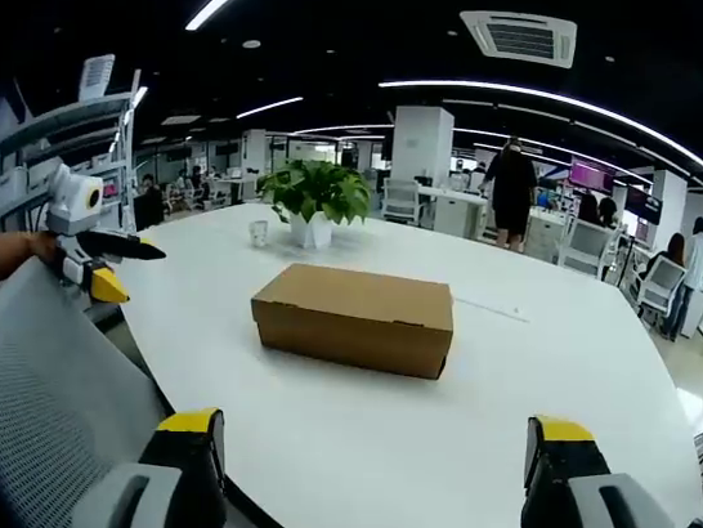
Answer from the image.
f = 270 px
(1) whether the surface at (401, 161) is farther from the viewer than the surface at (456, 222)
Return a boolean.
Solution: True
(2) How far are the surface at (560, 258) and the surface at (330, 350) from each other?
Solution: 2.57 meters
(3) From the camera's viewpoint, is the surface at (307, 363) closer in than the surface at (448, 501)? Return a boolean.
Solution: False
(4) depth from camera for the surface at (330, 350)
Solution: 0.39 meters
